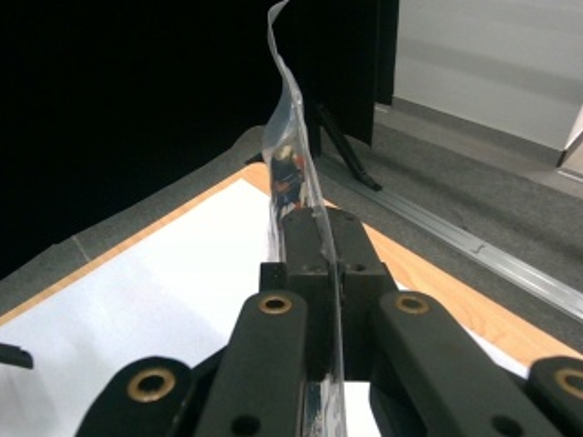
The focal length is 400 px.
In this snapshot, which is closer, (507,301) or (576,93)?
(507,301)

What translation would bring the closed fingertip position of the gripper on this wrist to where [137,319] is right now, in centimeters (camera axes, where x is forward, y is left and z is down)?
(36.8, 19.6, 11.6)

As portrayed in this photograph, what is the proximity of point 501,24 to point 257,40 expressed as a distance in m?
0.873

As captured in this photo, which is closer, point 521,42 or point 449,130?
point 521,42

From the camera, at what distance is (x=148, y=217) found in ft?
4.882

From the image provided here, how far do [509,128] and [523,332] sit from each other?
1418 millimetres

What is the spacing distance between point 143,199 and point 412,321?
60.42 inches

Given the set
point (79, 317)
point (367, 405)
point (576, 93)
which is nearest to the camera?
point (367, 405)

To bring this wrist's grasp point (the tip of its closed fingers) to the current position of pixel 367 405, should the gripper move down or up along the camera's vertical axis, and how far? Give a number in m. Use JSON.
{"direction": "down", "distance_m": 0.172}

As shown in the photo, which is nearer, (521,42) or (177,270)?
(177,270)

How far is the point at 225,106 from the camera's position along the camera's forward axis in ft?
4.981

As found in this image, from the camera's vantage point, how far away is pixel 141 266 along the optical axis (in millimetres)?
540

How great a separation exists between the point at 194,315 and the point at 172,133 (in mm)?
1082

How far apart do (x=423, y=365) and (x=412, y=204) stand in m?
1.493

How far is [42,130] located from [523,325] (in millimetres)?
1243

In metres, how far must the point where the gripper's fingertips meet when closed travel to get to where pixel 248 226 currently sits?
0.465

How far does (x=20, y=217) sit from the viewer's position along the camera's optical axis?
1200 mm

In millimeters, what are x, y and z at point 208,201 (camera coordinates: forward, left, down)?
(624, 132, -27)

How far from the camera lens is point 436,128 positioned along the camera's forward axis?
1.808 meters

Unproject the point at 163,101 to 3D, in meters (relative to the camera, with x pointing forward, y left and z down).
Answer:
(1.327, 0.435, -0.398)

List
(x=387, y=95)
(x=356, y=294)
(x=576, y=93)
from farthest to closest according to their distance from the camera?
1. (x=387, y=95)
2. (x=576, y=93)
3. (x=356, y=294)

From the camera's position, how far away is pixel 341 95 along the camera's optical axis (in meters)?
1.483

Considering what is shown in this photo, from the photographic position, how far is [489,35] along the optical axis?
1463mm

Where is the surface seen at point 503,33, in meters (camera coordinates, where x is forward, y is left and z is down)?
(1.422, -0.758, -0.661)

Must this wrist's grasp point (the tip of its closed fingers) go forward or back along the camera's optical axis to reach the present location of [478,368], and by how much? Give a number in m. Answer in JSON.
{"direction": "back", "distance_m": 0.057}

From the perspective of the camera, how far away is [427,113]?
185.3 centimetres

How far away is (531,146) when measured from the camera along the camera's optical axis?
1.577 m
